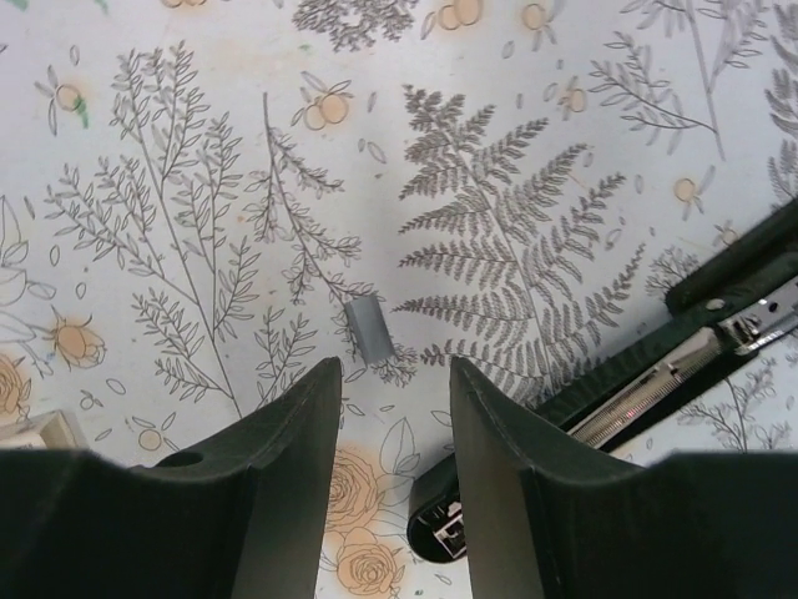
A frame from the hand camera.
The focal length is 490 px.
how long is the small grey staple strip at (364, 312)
I'd say 1.0 inches.
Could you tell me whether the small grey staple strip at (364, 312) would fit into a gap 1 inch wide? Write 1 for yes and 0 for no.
1
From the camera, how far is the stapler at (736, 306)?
The depth is 6.8 inches.
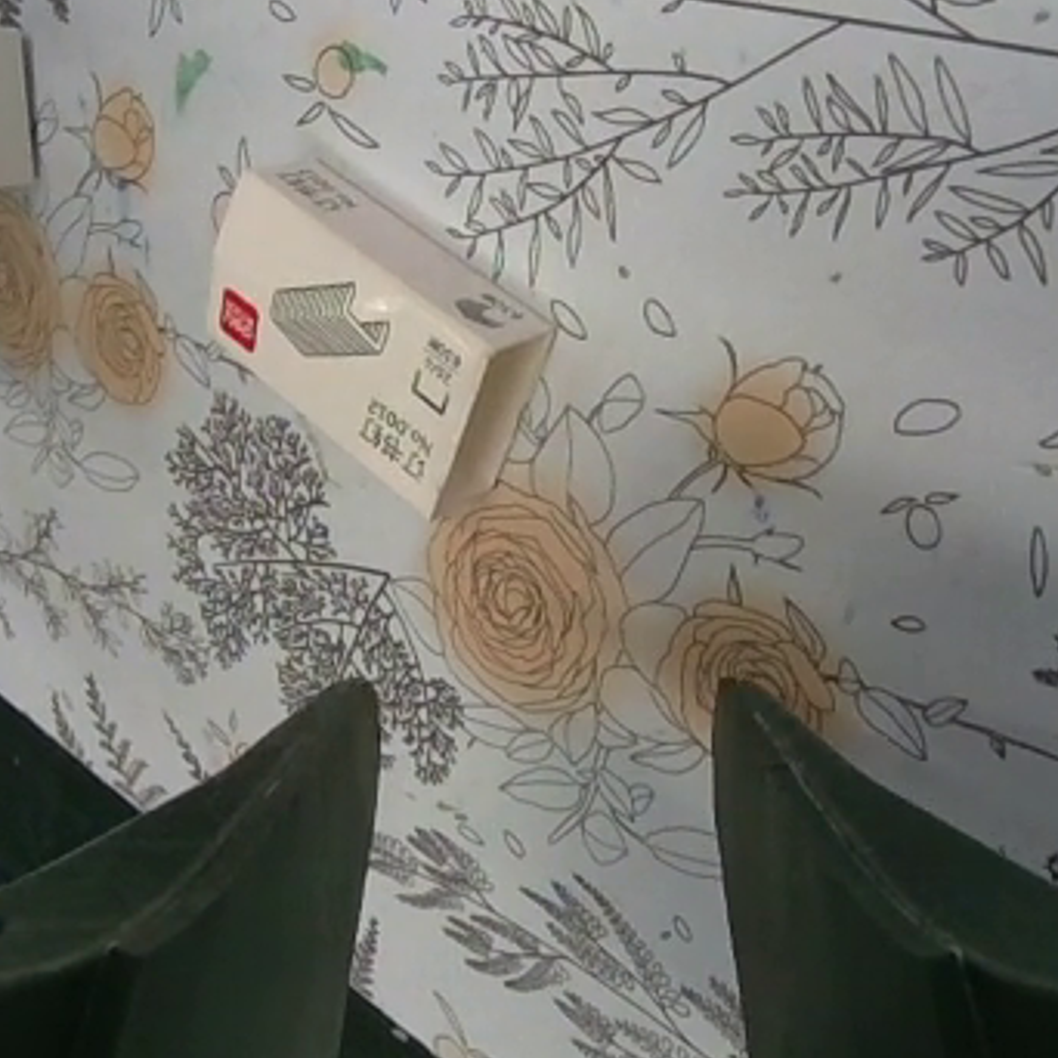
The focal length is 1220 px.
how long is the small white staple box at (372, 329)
I'd say 2.2 inches.
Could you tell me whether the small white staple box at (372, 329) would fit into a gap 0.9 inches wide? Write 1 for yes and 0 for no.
0
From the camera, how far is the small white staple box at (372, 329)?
The depth is 7.0 inches.
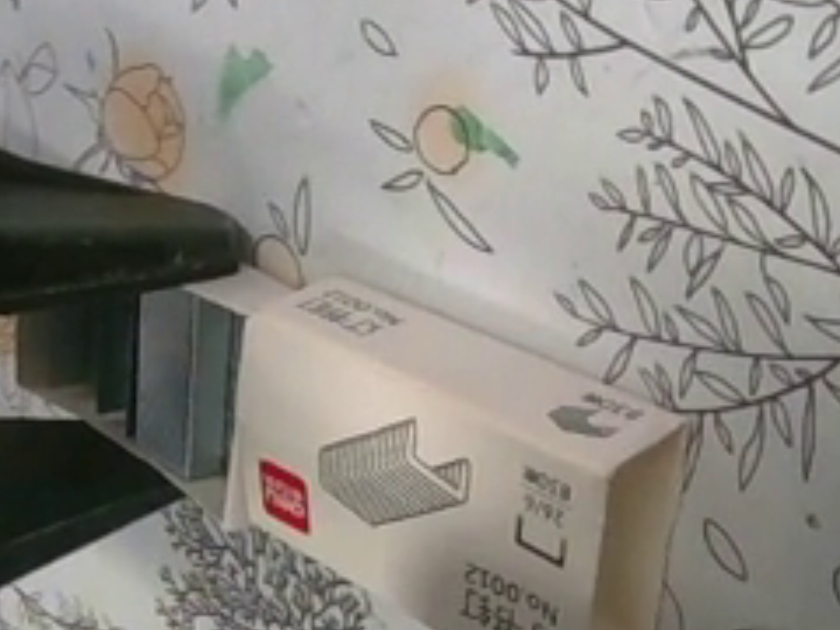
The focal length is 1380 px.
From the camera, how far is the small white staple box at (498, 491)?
The depth is 5.8 inches.
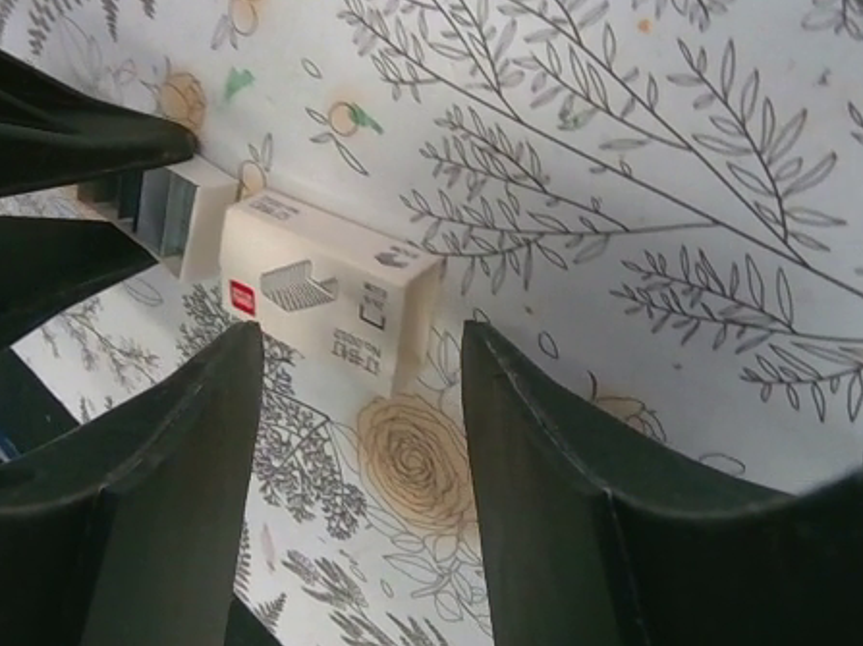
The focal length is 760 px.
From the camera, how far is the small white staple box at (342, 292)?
The depth is 6.7 inches.
